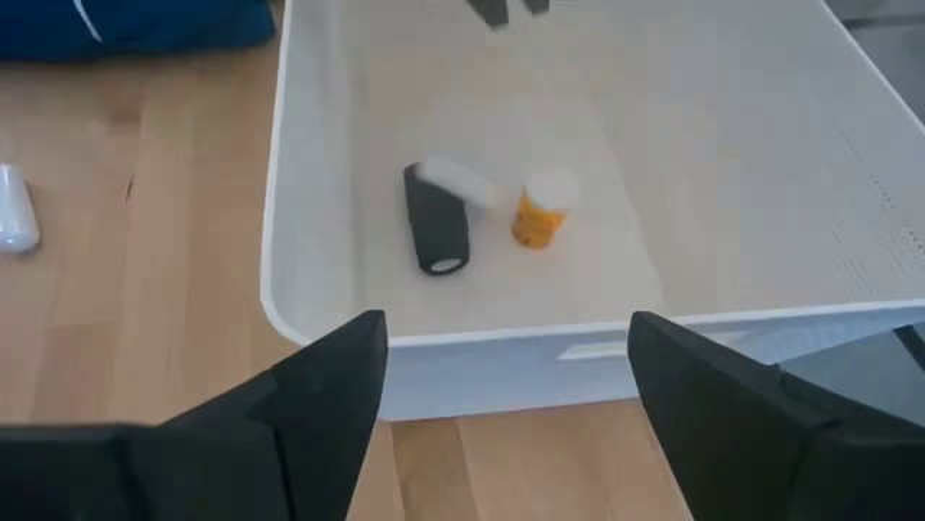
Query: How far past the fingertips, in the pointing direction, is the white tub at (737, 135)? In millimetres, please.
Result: 254 millimetres
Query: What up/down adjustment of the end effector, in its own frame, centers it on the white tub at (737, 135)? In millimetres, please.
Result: Up: 23 millimetres
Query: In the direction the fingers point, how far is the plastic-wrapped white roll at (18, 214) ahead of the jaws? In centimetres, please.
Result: 25.4 centimetres
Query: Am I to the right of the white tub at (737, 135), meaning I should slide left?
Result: No
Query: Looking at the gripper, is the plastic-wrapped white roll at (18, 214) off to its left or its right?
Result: Left
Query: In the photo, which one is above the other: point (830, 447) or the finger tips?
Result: The finger tips
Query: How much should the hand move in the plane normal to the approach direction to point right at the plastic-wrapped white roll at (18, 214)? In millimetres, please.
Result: Left: 358 millimetres, down: 37 millimetres
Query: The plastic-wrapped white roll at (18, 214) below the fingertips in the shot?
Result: No
